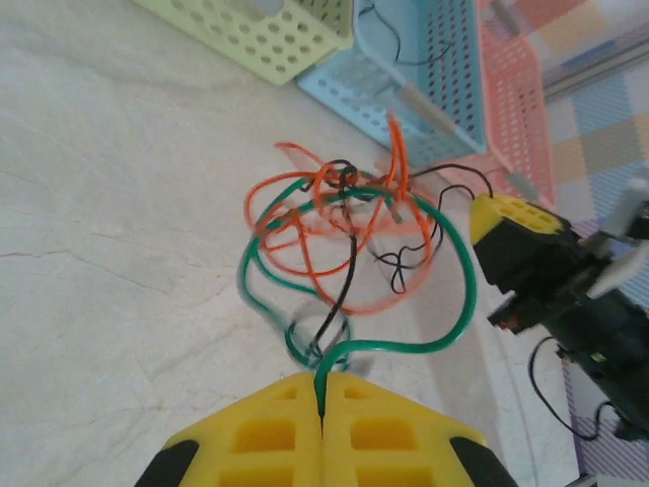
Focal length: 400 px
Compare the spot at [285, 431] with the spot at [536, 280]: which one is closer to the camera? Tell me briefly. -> Should be the spot at [285, 431].
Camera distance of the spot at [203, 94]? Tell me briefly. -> 11.6 inches or so.
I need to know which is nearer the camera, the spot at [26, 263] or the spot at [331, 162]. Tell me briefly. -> The spot at [26, 263].
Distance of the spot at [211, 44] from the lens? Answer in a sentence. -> It's about 11.9 inches away.
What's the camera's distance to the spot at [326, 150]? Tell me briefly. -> Somewhere near 14.8 inches.
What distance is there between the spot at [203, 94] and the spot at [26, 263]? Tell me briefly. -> About 6.5 inches, straight-line.
